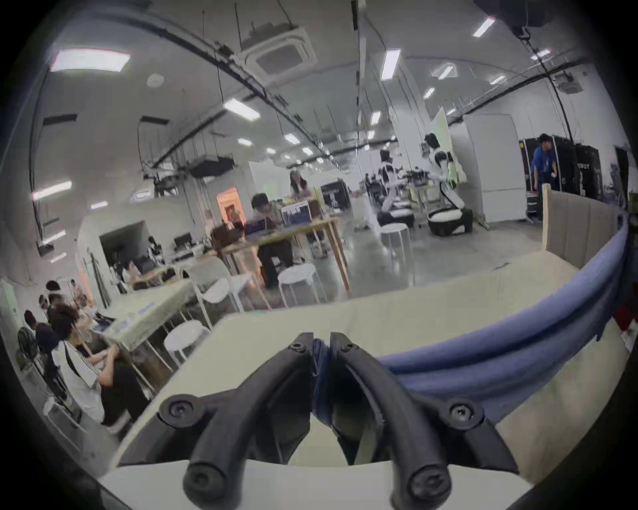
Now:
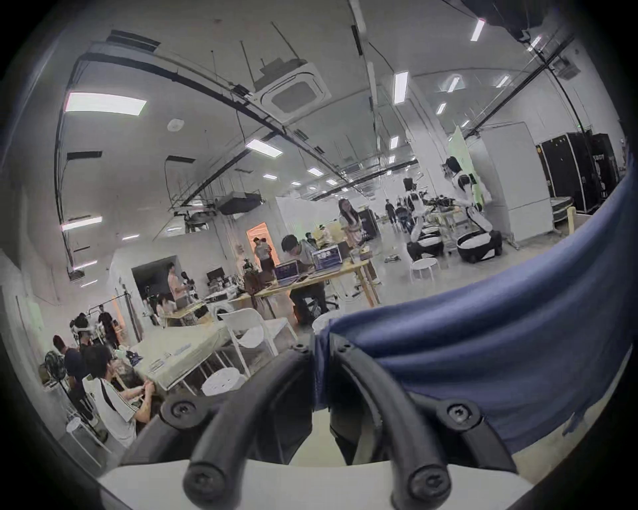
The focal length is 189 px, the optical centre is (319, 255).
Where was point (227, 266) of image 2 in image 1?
[195, 231]
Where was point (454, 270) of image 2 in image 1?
[423, 241]
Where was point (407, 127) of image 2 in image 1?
[391, 104]
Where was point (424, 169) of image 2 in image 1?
[402, 149]
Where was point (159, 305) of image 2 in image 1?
[125, 270]
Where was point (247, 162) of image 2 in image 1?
[222, 124]
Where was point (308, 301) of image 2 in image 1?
[275, 262]
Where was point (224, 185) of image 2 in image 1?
[197, 147]
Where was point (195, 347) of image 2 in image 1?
[159, 305]
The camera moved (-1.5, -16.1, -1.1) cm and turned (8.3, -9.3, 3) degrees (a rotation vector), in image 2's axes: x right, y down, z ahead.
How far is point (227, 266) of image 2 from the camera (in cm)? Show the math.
In image 1: (195, 231)
Lens distortion: too large to triangulate
Depth ≈ 711.5 cm
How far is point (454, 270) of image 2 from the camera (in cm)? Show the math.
In image 1: (423, 241)
Lens distortion: too large to triangulate
Depth ≈ 229.0 cm
